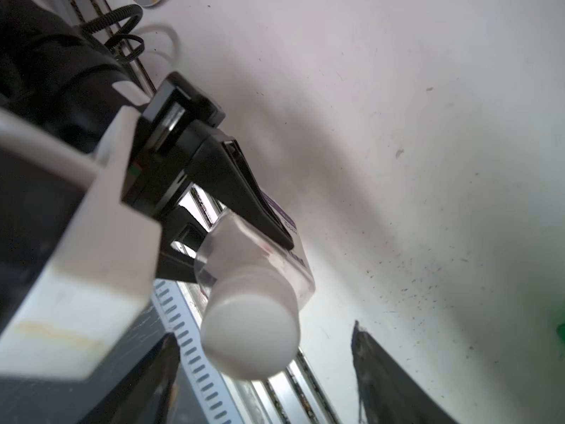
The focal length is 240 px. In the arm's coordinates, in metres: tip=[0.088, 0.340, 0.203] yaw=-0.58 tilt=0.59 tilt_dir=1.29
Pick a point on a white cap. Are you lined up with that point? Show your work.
White cap: at (250, 318)
Going straight down, the gripper lands at: (268, 344)
Offset right in the picture ≈ -0.005 m
Offset up in the picture ≈ 0.013 m
Picture right, in the arm's axes = (cos(yaw), sin(yaw)) = (cos(-0.58), sin(-0.58)) = (0.836, -0.548)
Picture up, in the arm's axes = (-sin(yaw), cos(yaw)) = (0.548, 0.836)
Move = offset right * picture right + offset up * picture up = -0.005 * (0.836, -0.548) + 0.013 * (0.548, 0.836) = (0.003, 0.014) m
New position = tip + move = (0.088, 0.340) + (0.003, 0.014) = (0.091, 0.354) m
Distance to move = sqrt(0.003^2 + 0.014^2) = 0.014 m
Lined up (within 0.02 m)? 0.014 < 0.02, so yes
